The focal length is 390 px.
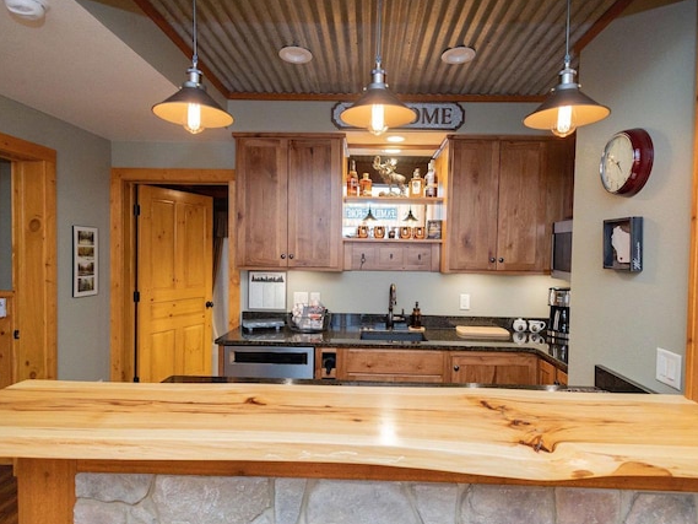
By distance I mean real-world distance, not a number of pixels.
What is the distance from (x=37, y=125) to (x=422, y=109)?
2.70 meters

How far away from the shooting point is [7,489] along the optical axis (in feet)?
8.21

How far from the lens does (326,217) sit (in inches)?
119

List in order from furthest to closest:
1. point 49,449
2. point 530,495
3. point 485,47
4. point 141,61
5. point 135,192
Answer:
1. point 135,192
2. point 485,47
3. point 141,61
4. point 530,495
5. point 49,449

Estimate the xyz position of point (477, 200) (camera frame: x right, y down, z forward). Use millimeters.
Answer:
(990, -472, 2994)

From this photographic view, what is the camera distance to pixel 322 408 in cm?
110

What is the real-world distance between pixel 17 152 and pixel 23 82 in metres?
0.50

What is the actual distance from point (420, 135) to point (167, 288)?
108 inches

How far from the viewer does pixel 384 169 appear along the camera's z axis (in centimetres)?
337

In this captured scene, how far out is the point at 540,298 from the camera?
10.7 ft

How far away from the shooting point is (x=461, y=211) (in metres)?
3.00

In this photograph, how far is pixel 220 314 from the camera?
15.7 feet

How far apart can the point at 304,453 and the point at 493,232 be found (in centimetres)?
252

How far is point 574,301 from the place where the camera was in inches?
79.8

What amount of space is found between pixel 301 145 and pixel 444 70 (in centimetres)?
116

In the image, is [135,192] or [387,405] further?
[135,192]

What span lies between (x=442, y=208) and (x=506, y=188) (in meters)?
0.50

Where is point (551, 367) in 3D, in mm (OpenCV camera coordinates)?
(1300, 676, 2498)

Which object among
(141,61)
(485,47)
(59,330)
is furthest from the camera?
(59,330)

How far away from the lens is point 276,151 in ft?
9.96

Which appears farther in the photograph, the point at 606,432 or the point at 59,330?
the point at 59,330

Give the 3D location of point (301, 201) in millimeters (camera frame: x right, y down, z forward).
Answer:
(-371, -467, 3027)

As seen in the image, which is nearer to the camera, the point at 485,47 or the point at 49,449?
the point at 49,449
